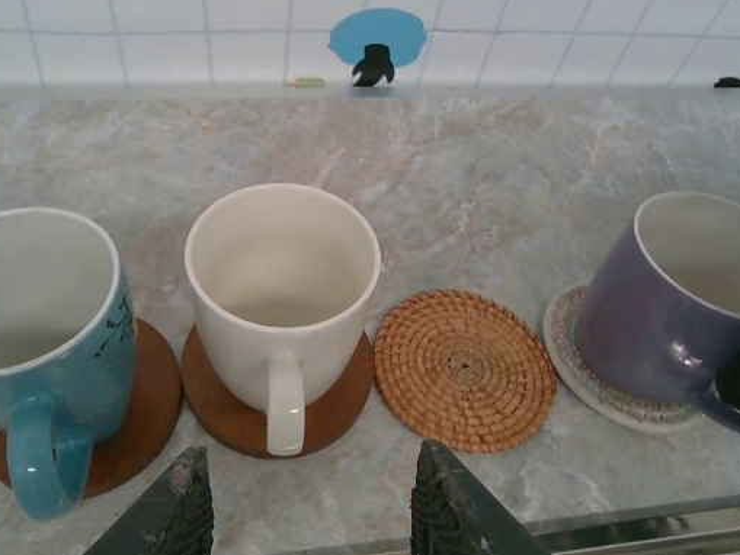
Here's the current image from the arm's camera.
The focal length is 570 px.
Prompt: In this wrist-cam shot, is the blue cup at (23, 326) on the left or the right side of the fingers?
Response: left

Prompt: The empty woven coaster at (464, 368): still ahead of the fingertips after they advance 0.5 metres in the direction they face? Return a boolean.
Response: false

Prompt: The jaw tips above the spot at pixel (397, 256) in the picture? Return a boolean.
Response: false

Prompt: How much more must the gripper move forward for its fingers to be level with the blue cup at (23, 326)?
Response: approximately 0.163 metres

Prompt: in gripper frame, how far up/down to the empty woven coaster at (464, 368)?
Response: 0.129 metres down

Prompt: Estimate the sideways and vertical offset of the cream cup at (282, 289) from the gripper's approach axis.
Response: 0.014 metres left, then 0.071 metres down

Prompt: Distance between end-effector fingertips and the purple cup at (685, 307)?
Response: approximately 0.238 metres

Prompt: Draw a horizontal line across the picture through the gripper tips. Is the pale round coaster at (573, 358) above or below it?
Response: above

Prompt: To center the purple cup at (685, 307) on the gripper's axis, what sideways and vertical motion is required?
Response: 0.172 metres right, then 0.058 metres down

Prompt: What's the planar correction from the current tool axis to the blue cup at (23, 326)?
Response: 0.138 metres left, then 0.074 metres down

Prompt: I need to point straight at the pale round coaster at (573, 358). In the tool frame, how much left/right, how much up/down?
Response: 0.158 metres right, then 0.126 metres down

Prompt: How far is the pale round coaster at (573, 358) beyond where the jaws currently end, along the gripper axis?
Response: approximately 0.210 metres

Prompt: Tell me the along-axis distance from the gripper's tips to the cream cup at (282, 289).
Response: approximately 0.195 metres

